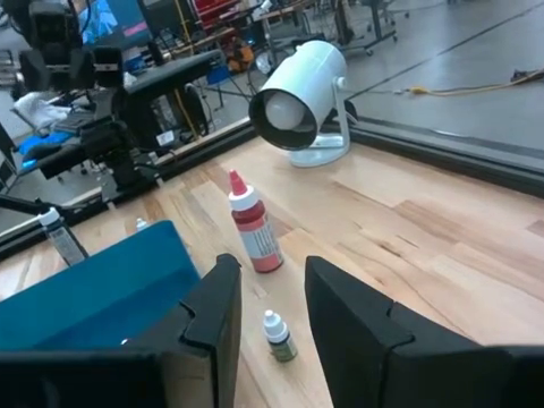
Distance from camera: which is greater, the surface at <306, 374> or the surface at <45, 329>? the surface at <45, 329>
What's the extra depth of the surface at <23, 264> beyond the surface at <478, 258> in millimetres? 279 millimetres
Using depth, how far is the surface at <306, 374> from the surface at <483, 45> in millimetres? 4021 millimetres
Is the surface at <483, 45> nearer the camera than the surface at <542, 147> is? Write 1 for yes and 0 for no. 0
Guess how far the surface at <311, 163> is from the lens. I need it in millimetres. 593 millimetres
Please compute the straight-line distance between the surface at <542, 147> and the surface at <478, 258>. I need it in millimetres. 2160 millimetres
